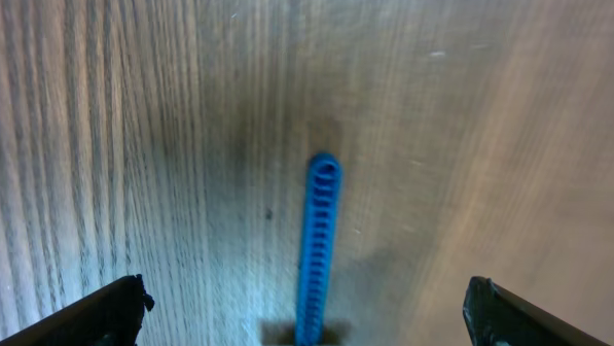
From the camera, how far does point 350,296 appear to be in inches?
5.82

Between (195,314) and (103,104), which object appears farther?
(195,314)

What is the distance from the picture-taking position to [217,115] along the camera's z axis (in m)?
0.112

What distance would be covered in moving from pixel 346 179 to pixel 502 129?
0.199 ft

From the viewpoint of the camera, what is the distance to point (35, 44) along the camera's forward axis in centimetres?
10.0

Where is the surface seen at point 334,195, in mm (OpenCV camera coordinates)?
(10, 8, 122)

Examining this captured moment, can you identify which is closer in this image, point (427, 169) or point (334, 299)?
point (427, 169)

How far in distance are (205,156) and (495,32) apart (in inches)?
4.18

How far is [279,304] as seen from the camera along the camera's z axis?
14.6 cm

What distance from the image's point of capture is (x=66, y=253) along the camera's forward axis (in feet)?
0.420

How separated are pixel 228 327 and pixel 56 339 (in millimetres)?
95

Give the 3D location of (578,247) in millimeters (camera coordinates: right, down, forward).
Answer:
(122, 34, 149)

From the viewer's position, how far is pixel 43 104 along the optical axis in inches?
4.19

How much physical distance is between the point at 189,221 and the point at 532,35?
0.450 feet

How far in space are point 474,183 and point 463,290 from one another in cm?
5.5

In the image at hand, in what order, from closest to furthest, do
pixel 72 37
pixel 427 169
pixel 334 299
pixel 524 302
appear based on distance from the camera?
pixel 524 302, pixel 72 37, pixel 427 169, pixel 334 299

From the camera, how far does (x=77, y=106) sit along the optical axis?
0.107 meters

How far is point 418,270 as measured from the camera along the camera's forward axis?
0.146 m

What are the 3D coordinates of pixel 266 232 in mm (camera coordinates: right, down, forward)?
(-16, 23, 132)

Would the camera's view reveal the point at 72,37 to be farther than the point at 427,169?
No

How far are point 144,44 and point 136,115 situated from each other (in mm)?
23

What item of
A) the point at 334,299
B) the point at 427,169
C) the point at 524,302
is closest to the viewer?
the point at 524,302

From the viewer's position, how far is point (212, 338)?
0.151m
